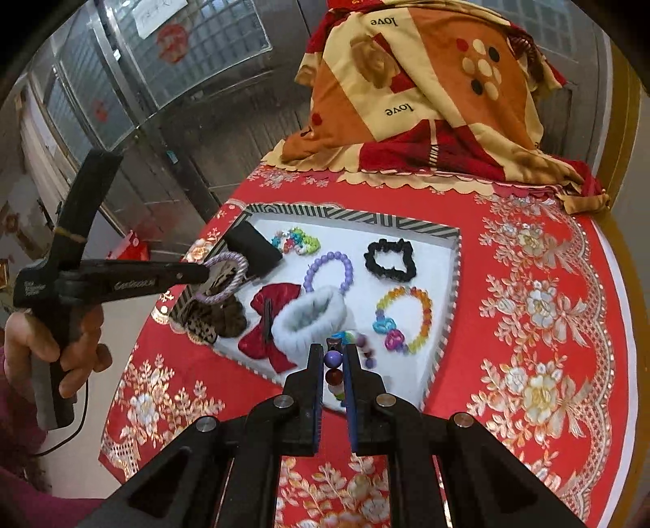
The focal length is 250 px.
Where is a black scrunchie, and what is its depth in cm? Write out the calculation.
Location: (400, 246)
Edge pixels: (365, 260), (412, 260)
Span in pixels = 412 - 365 = 47 px
Actual span ≈ 5.7 cm
Depth = focal length * actual span / span in pixels = 250 * 5.7 / 47 = 30.3 cm
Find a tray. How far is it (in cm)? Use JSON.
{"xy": [348, 232], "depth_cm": 34.5}
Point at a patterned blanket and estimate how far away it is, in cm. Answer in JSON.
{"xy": [421, 87], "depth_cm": 34.9}
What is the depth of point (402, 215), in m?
0.348
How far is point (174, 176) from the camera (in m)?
0.981
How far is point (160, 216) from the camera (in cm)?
142.7
